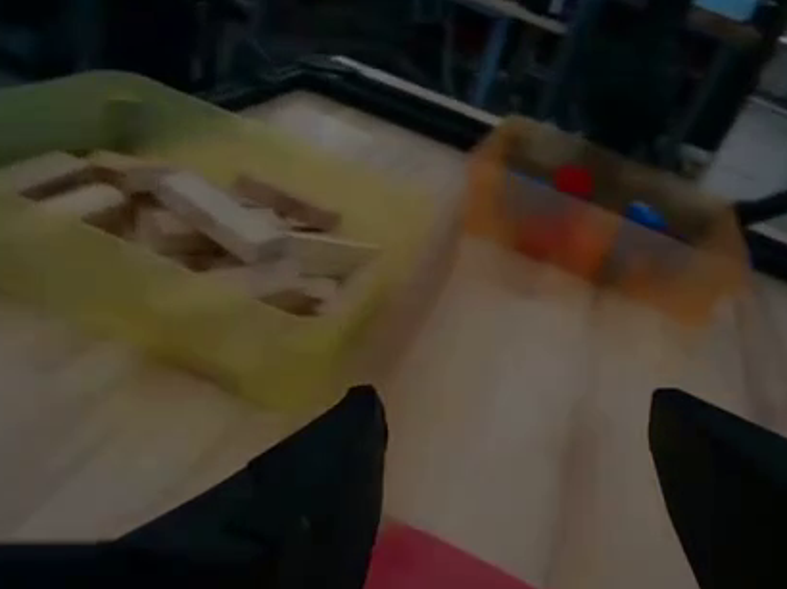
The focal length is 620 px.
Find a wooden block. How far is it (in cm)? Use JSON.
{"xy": [244, 229], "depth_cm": 34.8}
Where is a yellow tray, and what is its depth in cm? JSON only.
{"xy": [275, 353], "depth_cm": 30.0}
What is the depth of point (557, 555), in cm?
30.6
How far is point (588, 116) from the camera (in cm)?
69.3
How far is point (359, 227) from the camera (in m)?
0.452
